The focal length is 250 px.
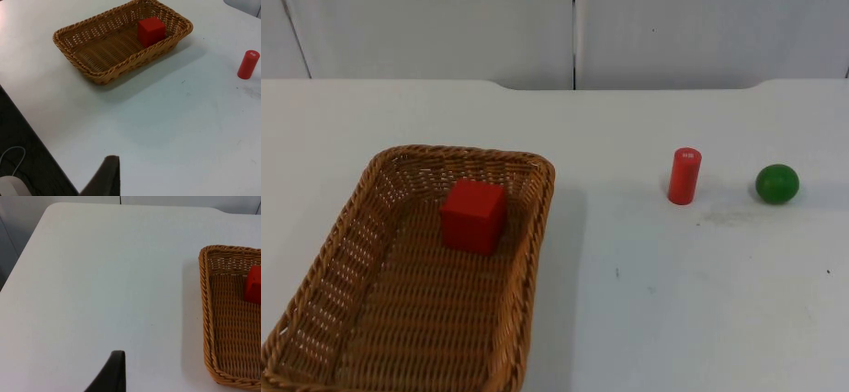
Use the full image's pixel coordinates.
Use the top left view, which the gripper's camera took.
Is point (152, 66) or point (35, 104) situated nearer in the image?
point (35, 104)

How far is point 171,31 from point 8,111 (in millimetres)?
1284

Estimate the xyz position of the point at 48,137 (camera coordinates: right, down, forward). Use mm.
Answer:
(-152, 61, 463)

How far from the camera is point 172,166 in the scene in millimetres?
419

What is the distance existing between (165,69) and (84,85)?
0.190 meters

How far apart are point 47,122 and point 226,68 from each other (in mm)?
413

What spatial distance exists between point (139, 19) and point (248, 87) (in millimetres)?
335

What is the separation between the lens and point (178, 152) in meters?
0.436

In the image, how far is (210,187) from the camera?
39.4 cm

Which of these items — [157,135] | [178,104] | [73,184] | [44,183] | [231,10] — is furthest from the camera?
[44,183]

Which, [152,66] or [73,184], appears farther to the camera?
[152,66]

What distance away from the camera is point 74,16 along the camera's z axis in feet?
2.448

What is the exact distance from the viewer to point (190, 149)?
440 millimetres

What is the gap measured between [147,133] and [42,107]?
0.222 meters

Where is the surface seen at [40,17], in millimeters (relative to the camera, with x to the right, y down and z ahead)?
(-266, -261, 745)

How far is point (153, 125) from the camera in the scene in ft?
1.560

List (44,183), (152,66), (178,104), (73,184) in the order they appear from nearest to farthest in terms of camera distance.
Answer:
(73,184), (178,104), (152,66), (44,183)

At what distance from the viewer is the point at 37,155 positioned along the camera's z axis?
1353 millimetres

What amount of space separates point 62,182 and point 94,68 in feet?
2.862

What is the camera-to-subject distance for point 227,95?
0.524m

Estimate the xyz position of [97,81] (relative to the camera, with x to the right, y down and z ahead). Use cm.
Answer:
(-6.6, -4.8, 50.9)

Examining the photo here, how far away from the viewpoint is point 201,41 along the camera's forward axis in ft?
2.135
